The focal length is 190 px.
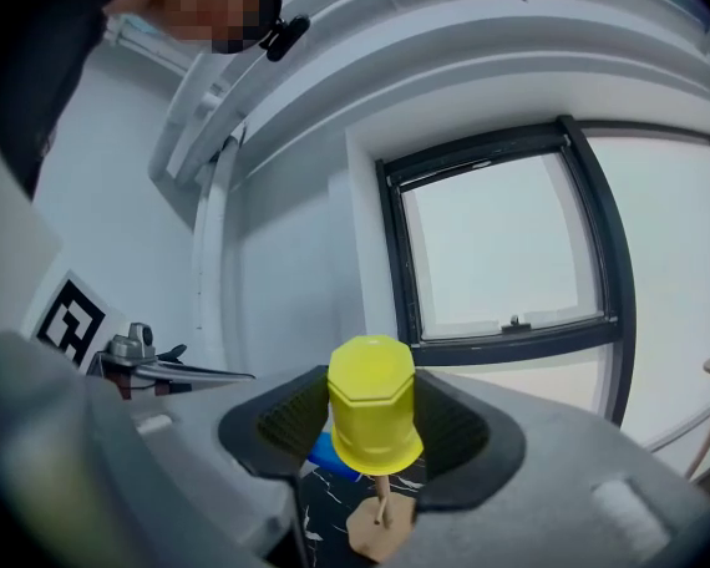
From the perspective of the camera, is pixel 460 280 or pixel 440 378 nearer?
pixel 440 378

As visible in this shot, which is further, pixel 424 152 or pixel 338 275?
pixel 424 152

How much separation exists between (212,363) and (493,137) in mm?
1543

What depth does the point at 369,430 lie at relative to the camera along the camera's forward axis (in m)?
0.095

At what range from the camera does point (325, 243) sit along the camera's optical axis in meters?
0.629

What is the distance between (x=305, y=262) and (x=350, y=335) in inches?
12.27

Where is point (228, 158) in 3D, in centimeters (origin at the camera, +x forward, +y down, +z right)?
(76.9, -63.5, -67.1)

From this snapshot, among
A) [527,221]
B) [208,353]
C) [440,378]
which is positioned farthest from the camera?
[208,353]

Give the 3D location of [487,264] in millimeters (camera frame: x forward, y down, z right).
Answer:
(658, -75, 541)

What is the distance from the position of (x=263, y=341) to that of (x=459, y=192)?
1.110 metres

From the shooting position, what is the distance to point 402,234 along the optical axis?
76.9 cm

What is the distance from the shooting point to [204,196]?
805 millimetres

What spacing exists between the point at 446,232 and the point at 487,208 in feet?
0.682

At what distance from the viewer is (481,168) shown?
1.945ft

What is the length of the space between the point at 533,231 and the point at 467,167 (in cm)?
38.3

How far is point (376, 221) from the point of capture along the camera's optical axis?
716mm

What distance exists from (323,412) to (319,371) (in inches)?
1.03

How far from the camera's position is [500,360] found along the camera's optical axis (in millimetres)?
570

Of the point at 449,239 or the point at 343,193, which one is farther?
the point at 449,239

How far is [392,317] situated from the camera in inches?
28.13

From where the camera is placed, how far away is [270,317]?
77.9cm

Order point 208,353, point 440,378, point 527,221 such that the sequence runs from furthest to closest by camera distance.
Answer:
point 208,353 → point 527,221 → point 440,378

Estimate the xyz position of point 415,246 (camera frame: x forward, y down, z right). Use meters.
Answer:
(0.810, -0.172, 0.273)
